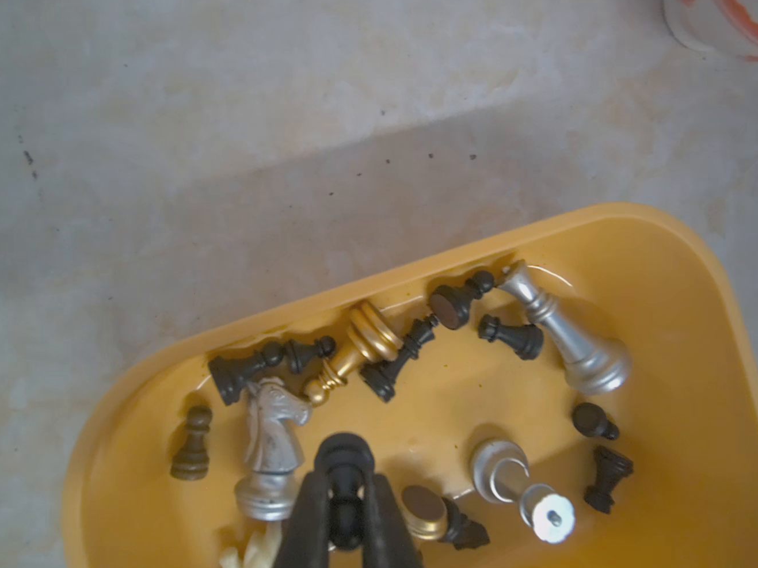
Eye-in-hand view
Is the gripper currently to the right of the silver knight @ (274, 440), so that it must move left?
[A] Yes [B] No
[A] Yes
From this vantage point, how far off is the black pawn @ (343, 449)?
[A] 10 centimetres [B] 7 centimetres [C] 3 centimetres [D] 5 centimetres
[A] 10 centimetres
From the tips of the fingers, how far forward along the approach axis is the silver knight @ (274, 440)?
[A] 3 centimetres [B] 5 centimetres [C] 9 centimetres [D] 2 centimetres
[B] 5 centimetres
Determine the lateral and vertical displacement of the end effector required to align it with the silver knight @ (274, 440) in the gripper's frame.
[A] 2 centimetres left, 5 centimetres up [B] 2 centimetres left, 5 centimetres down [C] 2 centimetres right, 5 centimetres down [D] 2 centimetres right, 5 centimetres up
[B] 2 centimetres left, 5 centimetres down
